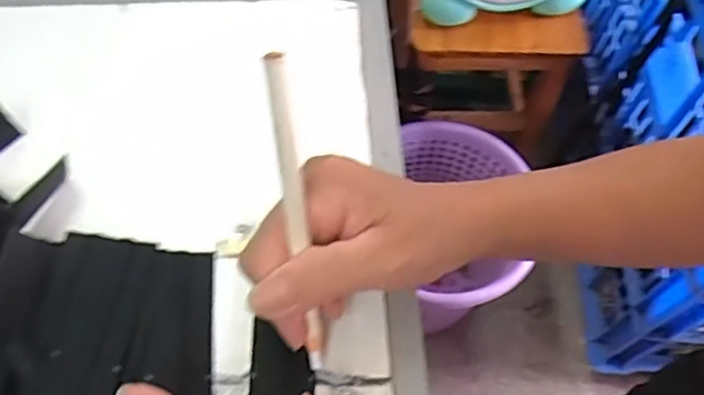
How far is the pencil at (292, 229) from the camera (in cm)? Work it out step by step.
Edge pixels: (272, 51), (317, 369)
Actual size across the line of sight ~ 13.4 cm
Size in the image = sqrt((317 - 272)**2 + (369 - 51)**2) = 321 px
Focal length ~ 660 px
Distance = focal length * actual size / size in the image = 660 * 13.4 / 321 = 27.6 cm
